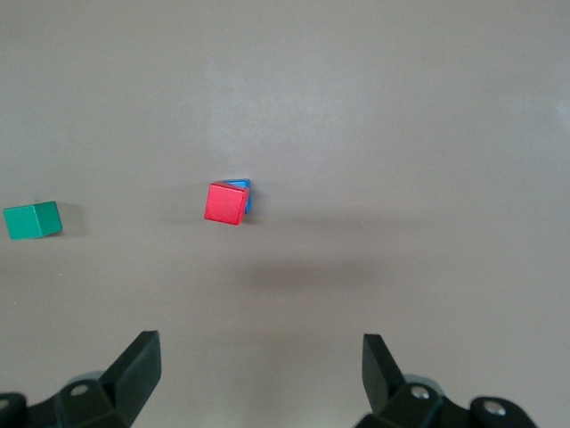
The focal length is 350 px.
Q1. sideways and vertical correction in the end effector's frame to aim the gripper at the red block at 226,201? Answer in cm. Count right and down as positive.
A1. [-6.7, -4.4]

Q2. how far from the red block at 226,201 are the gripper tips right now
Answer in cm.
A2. 31.2

